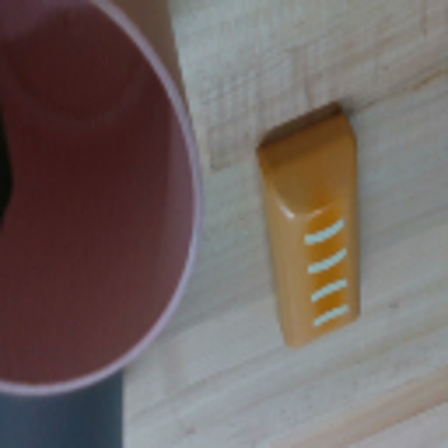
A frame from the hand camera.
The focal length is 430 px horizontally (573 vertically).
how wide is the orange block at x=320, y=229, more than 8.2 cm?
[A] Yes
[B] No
[B] No
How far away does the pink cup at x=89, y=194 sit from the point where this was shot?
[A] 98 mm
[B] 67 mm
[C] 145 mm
[C] 145 mm
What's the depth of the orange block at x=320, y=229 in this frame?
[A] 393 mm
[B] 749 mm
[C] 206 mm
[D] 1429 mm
[C] 206 mm
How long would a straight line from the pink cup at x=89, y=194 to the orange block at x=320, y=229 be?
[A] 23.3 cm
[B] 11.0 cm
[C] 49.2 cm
[B] 11.0 cm
